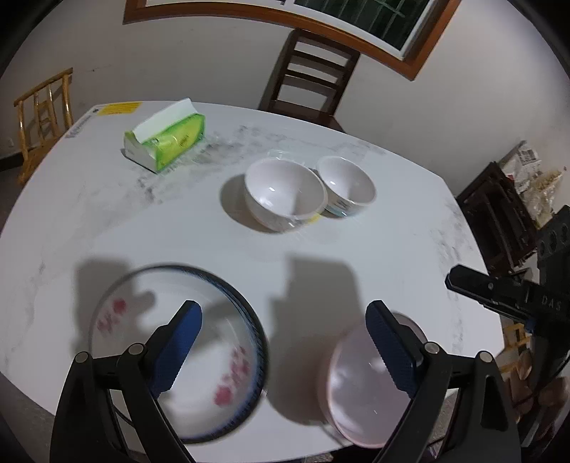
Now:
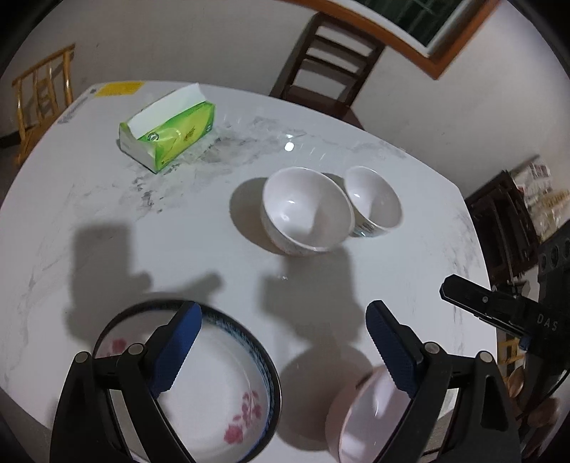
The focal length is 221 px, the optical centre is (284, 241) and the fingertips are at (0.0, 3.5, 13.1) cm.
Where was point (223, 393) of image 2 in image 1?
[213, 355]
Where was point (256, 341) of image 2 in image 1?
[244, 302]
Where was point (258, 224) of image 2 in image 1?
[244, 207]
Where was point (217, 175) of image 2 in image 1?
[209, 173]
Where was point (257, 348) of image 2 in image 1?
[244, 307]
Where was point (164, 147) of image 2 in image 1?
[164, 151]
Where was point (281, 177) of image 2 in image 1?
[260, 166]
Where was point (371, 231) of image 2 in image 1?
[346, 208]
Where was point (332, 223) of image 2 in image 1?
[308, 202]
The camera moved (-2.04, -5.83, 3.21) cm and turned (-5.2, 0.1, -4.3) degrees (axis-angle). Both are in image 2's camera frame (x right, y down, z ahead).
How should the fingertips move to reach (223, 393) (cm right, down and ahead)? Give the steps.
In image 1: (213, 355)
Lens distortion: too large to triangulate
Estimated depth ≈ 17.5 cm
Right of the camera ≈ -6.0 cm
Down from the camera ≈ 15.0 cm
Offset = (right, down, depth) - fingertips = (-6.0, 15.0, 17.5) - (0.0, 3.5, 13.1) = (-6.0, 11.5, 4.4) cm
Between the fingers? no
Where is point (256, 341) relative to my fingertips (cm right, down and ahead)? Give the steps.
In image 1: (244, 302)
Lens distortion: too large to triangulate
Estimated depth ≈ 19.6 cm
Right of the camera ≈ -2.6 cm
Down from the camera ≈ 9.6 cm
Offset = (right, down, depth) - fingertips = (-2.6, 9.6, 19.6) - (0.0, 3.5, 13.1) = (-2.6, 6.1, 6.5) cm
Between the fingers? no
